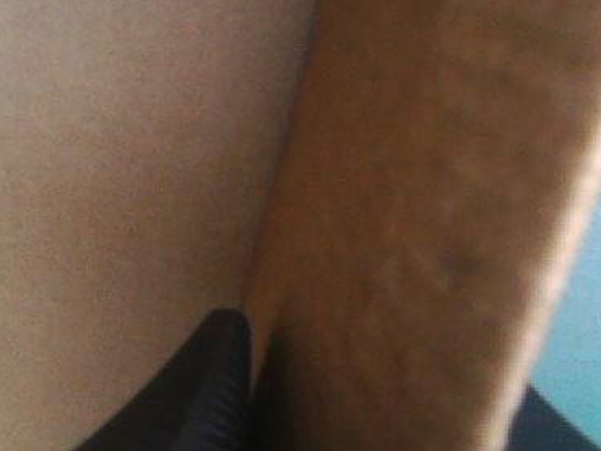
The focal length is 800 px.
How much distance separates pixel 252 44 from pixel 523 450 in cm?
9.6

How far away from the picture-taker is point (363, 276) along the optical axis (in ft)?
0.302

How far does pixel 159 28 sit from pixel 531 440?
102mm

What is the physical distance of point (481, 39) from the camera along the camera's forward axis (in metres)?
0.076

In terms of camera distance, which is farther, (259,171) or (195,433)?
(259,171)

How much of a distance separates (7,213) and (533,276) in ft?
0.398

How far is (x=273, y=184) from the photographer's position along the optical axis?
6.28 inches

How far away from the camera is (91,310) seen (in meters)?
0.168

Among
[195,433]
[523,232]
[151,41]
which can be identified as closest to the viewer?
[523,232]

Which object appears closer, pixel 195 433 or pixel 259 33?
pixel 195 433

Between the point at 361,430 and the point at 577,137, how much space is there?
0.132 feet

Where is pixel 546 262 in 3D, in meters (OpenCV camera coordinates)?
(0.020, 0.003, 0.066)

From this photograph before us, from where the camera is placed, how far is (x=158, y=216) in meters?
0.163

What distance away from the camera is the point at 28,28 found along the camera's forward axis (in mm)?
149

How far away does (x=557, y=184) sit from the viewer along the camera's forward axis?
65 mm

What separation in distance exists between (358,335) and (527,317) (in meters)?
0.027

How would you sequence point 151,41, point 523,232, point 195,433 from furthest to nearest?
point 151,41, point 195,433, point 523,232

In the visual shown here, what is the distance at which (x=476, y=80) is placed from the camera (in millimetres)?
75

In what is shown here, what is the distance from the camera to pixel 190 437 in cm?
8.6

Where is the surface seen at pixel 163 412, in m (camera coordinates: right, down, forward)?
(-0.015, 0.020, 0.091)

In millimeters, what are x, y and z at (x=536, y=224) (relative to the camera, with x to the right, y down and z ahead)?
(20, 0, 66)

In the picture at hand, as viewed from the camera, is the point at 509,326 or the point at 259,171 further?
the point at 259,171

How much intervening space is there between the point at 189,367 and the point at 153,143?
0.068 metres
